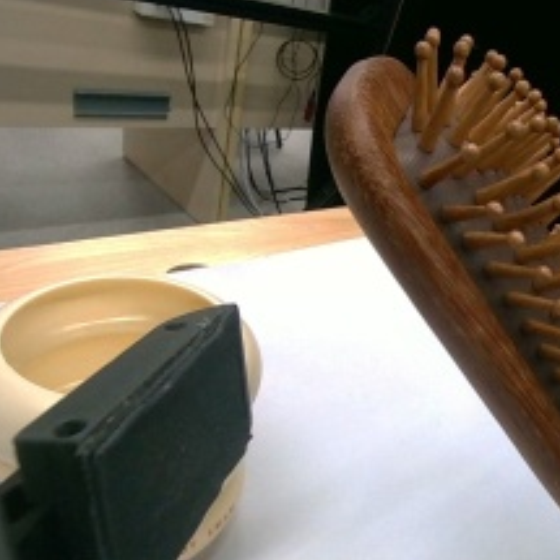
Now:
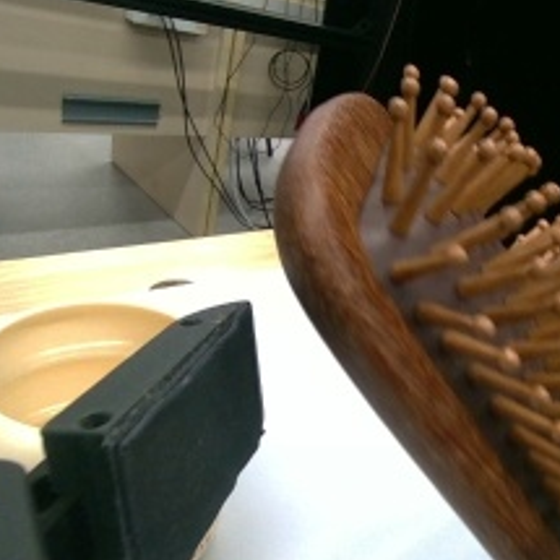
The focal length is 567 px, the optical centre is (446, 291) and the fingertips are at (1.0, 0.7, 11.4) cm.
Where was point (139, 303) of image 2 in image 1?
[160, 279]
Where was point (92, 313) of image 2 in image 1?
[114, 289]
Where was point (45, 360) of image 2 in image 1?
[70, 335]
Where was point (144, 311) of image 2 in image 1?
[166, 286]
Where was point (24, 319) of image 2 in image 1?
[48, 293]
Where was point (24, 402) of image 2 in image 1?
[54, 373]
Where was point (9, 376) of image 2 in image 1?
[37, 349]
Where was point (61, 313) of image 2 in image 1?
[83, 289]
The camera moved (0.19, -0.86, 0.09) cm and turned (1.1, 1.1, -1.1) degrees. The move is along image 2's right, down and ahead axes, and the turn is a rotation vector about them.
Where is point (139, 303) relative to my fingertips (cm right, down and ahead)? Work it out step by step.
In image 1: (160, 279)
Lens distortion: small
Corrected for the turn = (160, 279) rotated by (-1.1, -1.1, 1.1) degrees = (146, 284)
Shift in y = 284 - 303 = -19 px
Pixels from centre = 284 - 291 = -7 px
Depth = (focal length × move down - pixels from centre × move ahead) / shift = (567 × (-0.86) - (-7) × 0.09) / (-19) = (-487.62 - (-0.63)) / (-19) = -486.99 / (-19) = 25.6 cm
Right of the camera = (x - centre x) × depth / focal length = (139 - 446) × 25.6 / 567 = -13.9 cm
Down from the camera = (y - centre y) × depth / focal length = (303 - 291) × 25.6 / 567 = 0.5 cm
From the fingertips = (right, down, depth) - fingertips = (-13.9, 0.5, 25.6) - (1.0, 0.7, 11.4) = (-14.9, -0.2, 14.2) cm
Between the fingers? no
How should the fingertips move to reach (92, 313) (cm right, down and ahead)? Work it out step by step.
In image 1: (114, 289)
Lens distortion: small
Corrected for the turn = (114, 289) rotated by (-1.1, -1.1, 1.1) degrees = (99, 293)
Shift in y = 293 - 313 = -20 px
Pixels from centre = 293 - 291 = 2 px
Depth = (focal length × move down - pixels from centre × move ahead) / shift = (567 × (-0.86) - 2 × 0.09) / (-20) = (-487.62 - 0.18) / (-20) = -487.8 / (-20) = 24.4 cm
Right of the camera ≈ -15.4 cm
Down from the camera ≈ 1.0 cm
From the fingertips = (right, down, depth) - fingertips = (-15.4, 1.0, 24.4) - (1.0, 0.7, 11.4) = (-16.4, 0.3, 13.0) cm
Between the fingers? no
